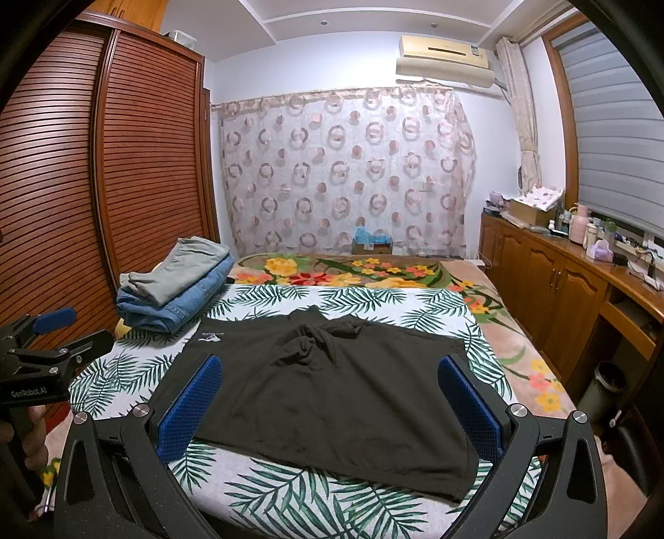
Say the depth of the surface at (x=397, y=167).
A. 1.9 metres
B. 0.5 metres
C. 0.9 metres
A
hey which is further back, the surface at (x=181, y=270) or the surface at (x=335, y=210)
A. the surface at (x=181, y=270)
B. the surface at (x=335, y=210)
B
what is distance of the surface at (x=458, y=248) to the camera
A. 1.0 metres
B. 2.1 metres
B
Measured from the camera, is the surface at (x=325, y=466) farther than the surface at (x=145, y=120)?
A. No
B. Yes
A
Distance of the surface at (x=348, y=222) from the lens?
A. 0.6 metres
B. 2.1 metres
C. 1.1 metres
B
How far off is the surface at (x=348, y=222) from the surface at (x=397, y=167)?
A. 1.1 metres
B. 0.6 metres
B
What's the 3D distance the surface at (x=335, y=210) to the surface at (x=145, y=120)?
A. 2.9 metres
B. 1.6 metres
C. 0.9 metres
B
